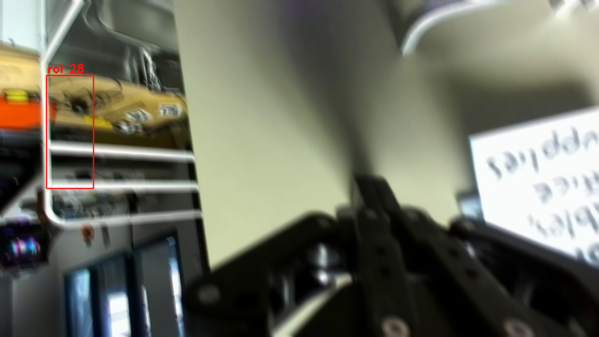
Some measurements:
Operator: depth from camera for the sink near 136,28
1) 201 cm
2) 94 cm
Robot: 2
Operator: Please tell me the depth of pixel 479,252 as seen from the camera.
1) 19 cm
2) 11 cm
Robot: 2
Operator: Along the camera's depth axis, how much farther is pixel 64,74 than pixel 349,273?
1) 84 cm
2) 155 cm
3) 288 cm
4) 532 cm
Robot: 1
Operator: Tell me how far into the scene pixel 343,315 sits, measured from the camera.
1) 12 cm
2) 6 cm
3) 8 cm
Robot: 3
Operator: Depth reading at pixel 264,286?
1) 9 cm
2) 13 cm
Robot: 1
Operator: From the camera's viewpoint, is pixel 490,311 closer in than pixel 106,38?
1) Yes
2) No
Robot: 1
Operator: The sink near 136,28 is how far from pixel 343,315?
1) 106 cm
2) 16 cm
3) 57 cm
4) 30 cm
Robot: 1
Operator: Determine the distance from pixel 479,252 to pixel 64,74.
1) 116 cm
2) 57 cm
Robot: 1
